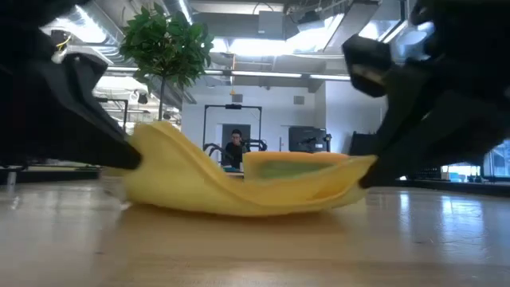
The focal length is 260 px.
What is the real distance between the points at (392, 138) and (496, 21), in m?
0.08
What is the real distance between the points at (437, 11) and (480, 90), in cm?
5.4
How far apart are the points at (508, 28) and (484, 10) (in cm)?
1.3
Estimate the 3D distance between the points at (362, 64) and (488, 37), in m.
0.10
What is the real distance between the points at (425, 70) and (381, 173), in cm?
7.7
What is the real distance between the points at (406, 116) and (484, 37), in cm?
5.7
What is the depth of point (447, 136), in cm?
17.2
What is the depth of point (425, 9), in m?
0.15
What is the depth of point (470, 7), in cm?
12.8
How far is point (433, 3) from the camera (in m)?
0.14
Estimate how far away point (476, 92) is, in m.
0.16
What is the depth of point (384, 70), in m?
0.21
